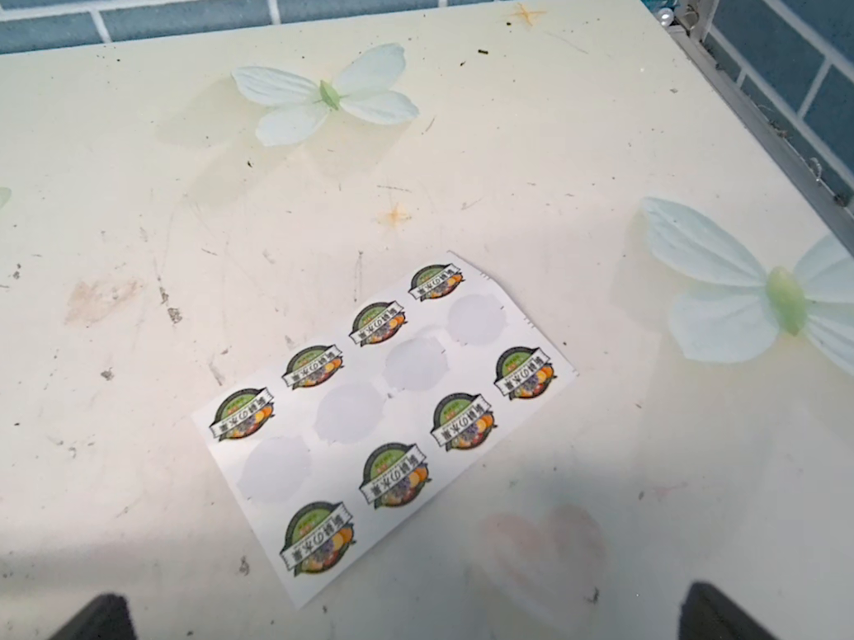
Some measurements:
lateral correction for the sticker sheet at <386, 422> = left 0.2 centimetres
gripper approach offset of the sticker sheet at <386, 422> = 9.2 centimetres
